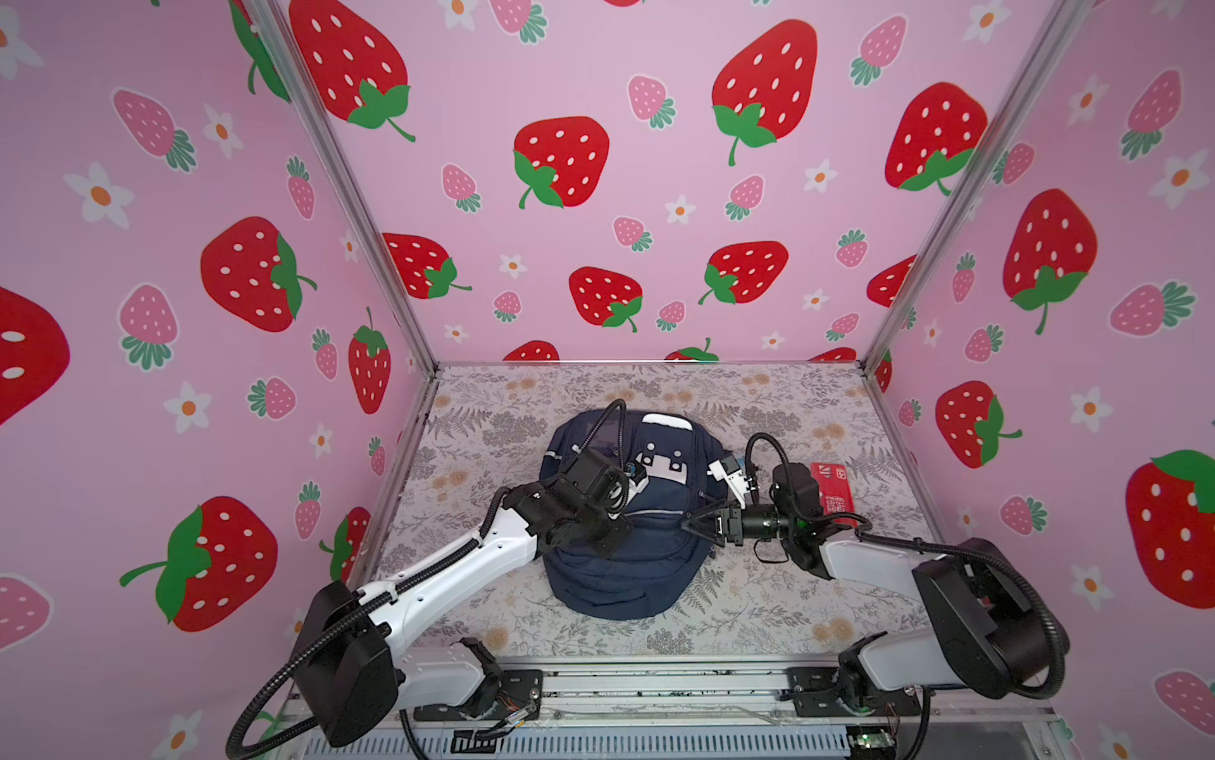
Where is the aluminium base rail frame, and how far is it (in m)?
(719, 710), 0.744 m
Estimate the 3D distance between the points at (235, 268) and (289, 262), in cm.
12.3
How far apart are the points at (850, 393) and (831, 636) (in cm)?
61.6
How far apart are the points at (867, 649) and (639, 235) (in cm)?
85.5
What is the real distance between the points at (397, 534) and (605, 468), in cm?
57.1
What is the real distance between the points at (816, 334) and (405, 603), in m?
1.11
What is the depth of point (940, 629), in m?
0.47
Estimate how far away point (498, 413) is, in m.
1.14
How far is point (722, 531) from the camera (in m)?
0.74
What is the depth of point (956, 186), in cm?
91.6
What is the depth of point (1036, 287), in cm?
77.0
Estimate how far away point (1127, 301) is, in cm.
62.2
